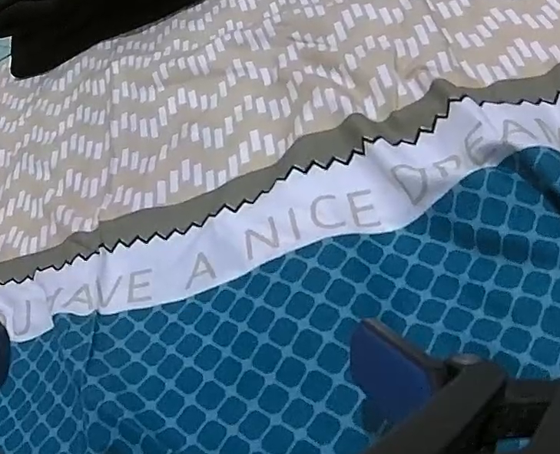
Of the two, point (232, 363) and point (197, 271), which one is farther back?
point (197, 271)
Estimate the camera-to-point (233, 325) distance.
0.233 meters
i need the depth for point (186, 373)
0.226 meters
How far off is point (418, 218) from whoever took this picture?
0.241 meters
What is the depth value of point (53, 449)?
0.217 meters
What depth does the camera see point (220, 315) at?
0.241 meters
